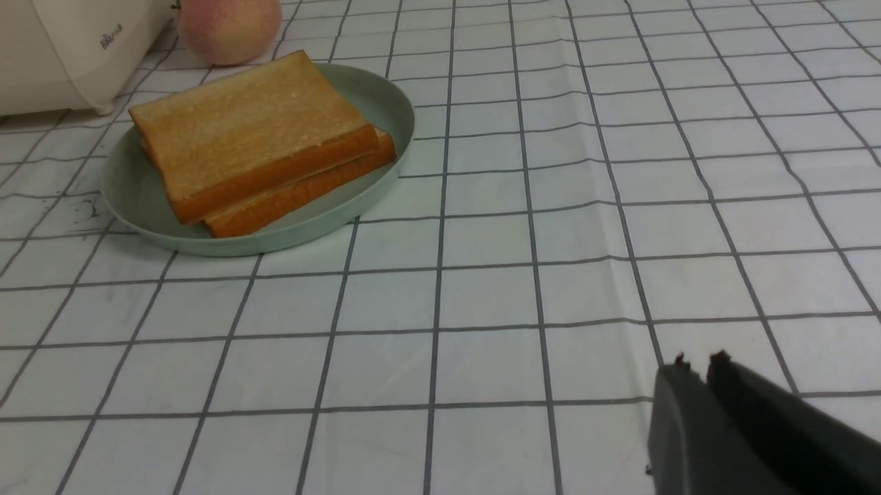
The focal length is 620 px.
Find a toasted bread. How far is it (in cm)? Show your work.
Position in the image: (248, 130)
Edge pixels: (156, 168), (341, 94)
Size in pixels = sqrt((341 - 156)^2 + (168 - 94)^2) = 199 px
True size ≈ 10.9 cm
Depth = focal length * true size / size in pixels = 620 * 10.9 / 199 = 34.0 cm
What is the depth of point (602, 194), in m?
0.334
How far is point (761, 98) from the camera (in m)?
0.379
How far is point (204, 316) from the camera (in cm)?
30.0
